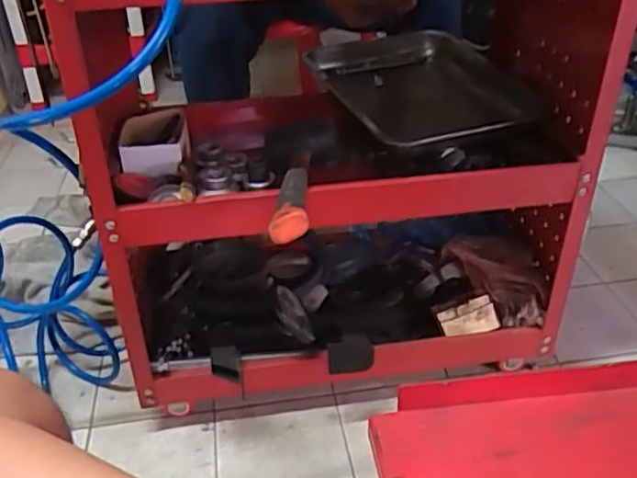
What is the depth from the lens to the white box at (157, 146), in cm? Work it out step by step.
Opposite edges: (118, 142), (190, 142)
Real span across the line of sight ≈ 11.1 cm
Apparent span = 190 − 118 = 72 px
Focal length ≈ 640 px
Distance from the camera = focal length × real span ÷ apparent span = 640 × 11.1 ÷ 72 = 98.7 cm
